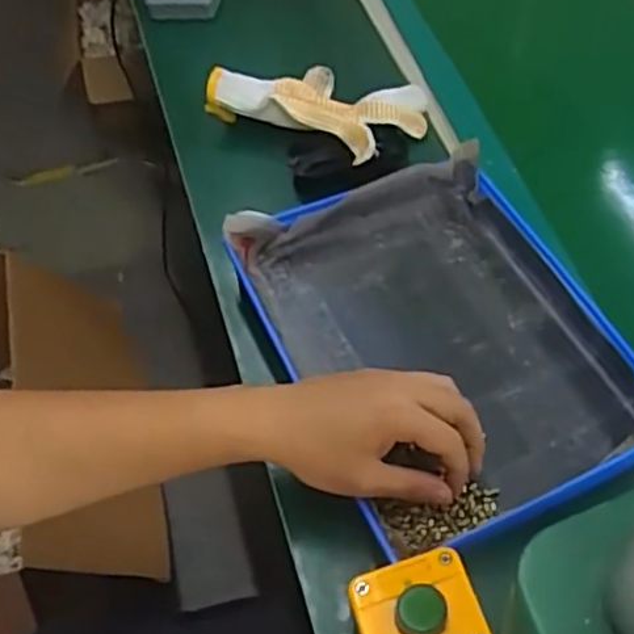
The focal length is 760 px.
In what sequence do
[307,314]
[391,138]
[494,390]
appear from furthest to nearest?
[391,138]
[307,314]
[494,390]

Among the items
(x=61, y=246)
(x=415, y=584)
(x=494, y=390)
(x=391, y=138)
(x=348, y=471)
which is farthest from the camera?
(x=61, y=246)

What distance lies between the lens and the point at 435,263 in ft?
2.148

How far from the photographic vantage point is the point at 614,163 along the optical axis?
8.027 feet

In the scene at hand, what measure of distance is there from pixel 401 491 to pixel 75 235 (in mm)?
1514

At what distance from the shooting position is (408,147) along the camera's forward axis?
0.777 meters

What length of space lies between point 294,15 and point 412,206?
36.3 cm

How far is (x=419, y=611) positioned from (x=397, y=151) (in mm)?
490

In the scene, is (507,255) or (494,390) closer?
(494,390)

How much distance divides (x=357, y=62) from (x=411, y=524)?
1.797 feet

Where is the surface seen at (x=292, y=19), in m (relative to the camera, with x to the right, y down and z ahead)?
(-0.021, -0.343, 0.925)

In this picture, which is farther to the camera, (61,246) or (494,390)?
(61,246)

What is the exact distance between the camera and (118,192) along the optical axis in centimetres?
190.6

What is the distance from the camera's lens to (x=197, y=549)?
148.4cm

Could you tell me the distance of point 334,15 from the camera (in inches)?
36.73

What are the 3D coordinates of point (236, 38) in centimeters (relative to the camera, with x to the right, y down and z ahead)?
(-8.1, -30.9, 90.2)

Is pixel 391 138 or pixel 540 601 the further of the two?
pixel 391 138

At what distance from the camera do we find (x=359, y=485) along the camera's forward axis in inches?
18.18

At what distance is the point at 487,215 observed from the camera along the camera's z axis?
66.6 centimetres

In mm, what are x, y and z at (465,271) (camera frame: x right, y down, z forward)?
(131, -39, 649)

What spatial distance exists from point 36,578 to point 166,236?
94.8cm

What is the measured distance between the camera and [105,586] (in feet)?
3.206

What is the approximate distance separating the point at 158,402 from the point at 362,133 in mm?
372
